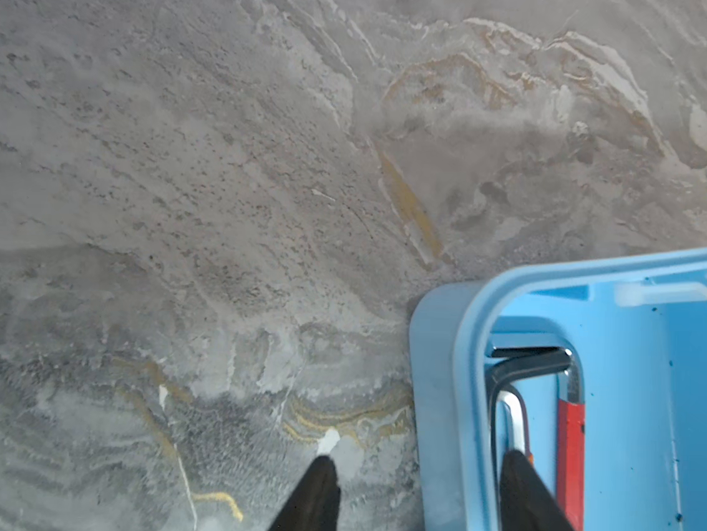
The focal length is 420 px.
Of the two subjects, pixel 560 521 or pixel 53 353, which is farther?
pixel 53 353

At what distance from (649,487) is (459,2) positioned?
0.797ft

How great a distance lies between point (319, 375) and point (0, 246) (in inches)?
4.47

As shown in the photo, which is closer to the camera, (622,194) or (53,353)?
(53,353)

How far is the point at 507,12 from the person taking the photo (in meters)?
0.19

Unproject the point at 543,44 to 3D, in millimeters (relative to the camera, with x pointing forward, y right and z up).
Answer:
(192, 95, 103)

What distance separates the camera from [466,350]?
0.11 meters

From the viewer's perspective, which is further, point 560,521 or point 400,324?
point 400,324

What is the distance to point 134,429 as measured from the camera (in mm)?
164

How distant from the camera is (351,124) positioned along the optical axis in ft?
0.58

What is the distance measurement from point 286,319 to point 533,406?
0.380 ft

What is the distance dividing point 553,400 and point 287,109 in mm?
168

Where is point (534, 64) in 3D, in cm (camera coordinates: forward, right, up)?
(19.1, 8.9, 9.3)

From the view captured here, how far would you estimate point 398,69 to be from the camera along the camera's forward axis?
0.589 feet

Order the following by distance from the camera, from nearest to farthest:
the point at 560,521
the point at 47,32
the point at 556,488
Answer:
the point at 560,521 → the point at 47,32 → the point at 556,488

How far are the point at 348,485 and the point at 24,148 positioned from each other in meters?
0.16

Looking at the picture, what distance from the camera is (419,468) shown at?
176mm

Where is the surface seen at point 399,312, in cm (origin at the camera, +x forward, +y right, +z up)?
(17.9, 2.1, -1.9)

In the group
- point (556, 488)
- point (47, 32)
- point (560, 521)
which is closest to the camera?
point (560, 521)

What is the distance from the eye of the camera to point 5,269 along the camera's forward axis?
0.16 metres

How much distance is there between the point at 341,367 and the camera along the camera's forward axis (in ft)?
0.58

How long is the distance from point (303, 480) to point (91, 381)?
10.7 centimetres

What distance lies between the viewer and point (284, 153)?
0.17m
